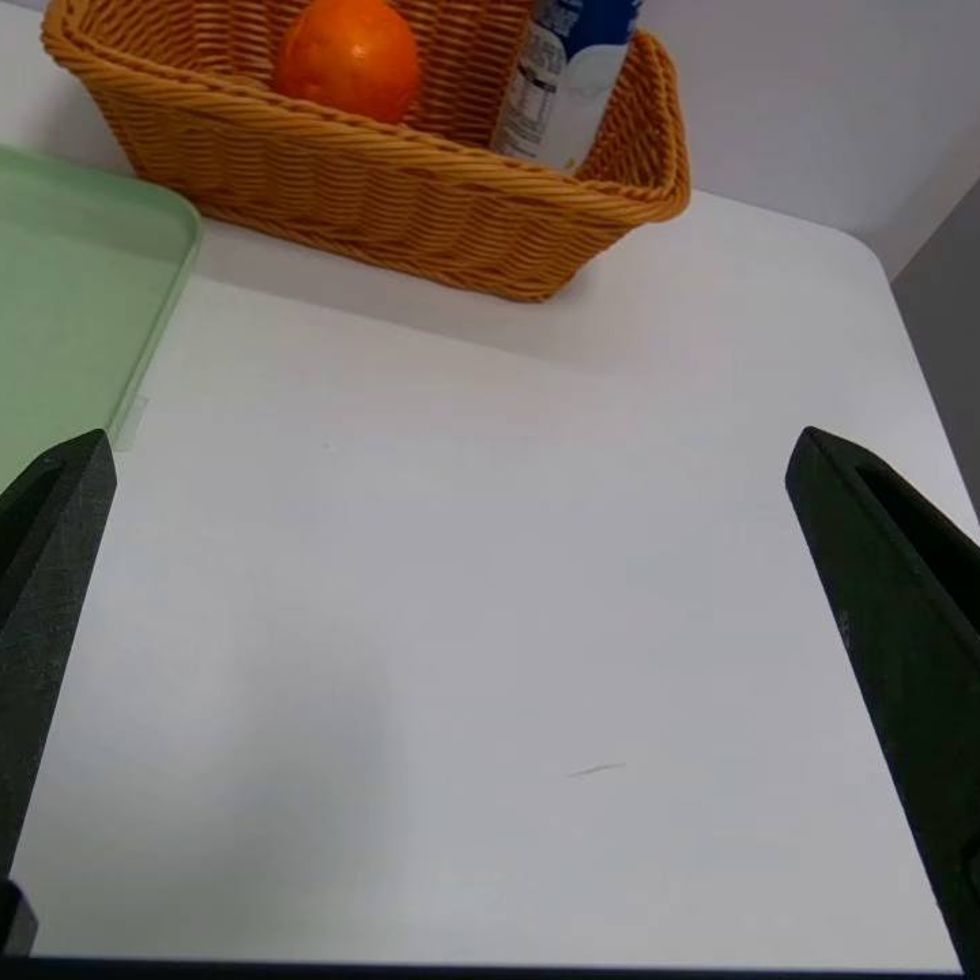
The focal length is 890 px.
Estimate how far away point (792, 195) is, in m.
0.568
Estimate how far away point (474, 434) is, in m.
0.395
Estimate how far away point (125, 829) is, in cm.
26.5
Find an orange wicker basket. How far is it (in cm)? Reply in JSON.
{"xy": [398, 195], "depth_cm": 40.1}
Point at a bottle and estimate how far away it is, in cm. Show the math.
Pixel: (549, 144)
Edge pixels: (517, 60), (611, 90)
Span in pixels = sqrt((611 - 517)^2 + (90 - 60)^2) = 99 px
Real span: about 4.6 cm
Distance from the camera = focal length * real span / span in pixels = 890 * 4.6 / 99 = 41.4 cm
